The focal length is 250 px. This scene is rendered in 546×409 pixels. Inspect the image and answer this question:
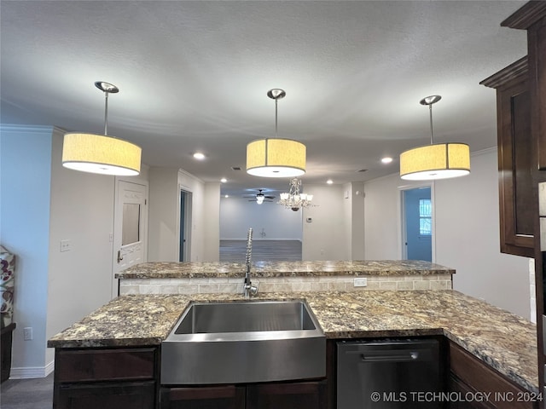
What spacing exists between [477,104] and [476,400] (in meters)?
1.94

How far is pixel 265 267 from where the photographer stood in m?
1.98

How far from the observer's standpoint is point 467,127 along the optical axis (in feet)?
7.84

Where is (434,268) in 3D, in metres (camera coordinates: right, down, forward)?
(1.28, 0.51, 1.97)

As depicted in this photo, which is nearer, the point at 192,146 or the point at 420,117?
the point at 420,117

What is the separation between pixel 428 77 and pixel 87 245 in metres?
3.59

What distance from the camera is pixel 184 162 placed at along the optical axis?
4008 mm

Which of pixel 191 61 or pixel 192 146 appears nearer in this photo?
pixel 191 61

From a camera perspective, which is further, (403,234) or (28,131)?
(403,234)

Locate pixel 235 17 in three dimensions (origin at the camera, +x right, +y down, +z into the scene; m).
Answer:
(-0.17, -0.82, 1.08)

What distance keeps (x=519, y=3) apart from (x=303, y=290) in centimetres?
186

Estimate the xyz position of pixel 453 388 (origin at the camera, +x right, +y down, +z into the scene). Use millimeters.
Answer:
(880, 901, 1214)

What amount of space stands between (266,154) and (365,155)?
2.41m

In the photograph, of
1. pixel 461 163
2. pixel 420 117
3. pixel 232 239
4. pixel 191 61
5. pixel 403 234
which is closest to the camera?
pixel 191 61

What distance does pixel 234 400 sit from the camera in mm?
1168

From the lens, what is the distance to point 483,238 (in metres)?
3.23

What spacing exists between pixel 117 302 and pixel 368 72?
2.16 metres

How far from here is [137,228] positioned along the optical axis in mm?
4125

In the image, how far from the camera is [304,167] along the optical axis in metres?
1.68

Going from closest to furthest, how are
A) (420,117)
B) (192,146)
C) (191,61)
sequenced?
(191,61)
(420,117)
(192,146)

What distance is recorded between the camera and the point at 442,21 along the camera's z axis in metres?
1.11

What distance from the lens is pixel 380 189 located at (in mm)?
5637

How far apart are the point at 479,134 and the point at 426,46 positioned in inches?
74.9
